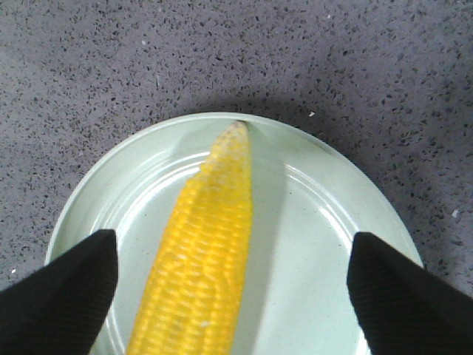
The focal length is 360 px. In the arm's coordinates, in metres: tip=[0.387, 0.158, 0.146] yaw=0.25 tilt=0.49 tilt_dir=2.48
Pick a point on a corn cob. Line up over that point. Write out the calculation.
Corn cob: pixel (189, 307)
Going straight down, the gripper lands at: (277, 225)
Error right in the picture ≈ -0.030 m
Error up in the picture ≈ -0.031 m
Picture right, in the arm's axes = (cos(yaw), sin(yaw)) = (cos(0.25), sin(0.25)) = (0.969, 0.247)
Picture up, in the arm's axes = (-sin(yaw), cos(yaw)) = (-0.247, 0.969)
Move = error right * picture right + error up * picture up = -0.030 * (0.969, 0.247) + (-0.031) * (-0.247, 0.969) = (-0.021, -0.037) m
New position = tip + move = (0.387, 0.158) + (-0.021, -0.037) = (0.366, 0.121) m
Length of the move = sqrt((-0.021)^2 + (-0.037)^2) = 0.043 m
Lined up to begin with (within 0.02 m)? 0.043 >= 0.02, so no
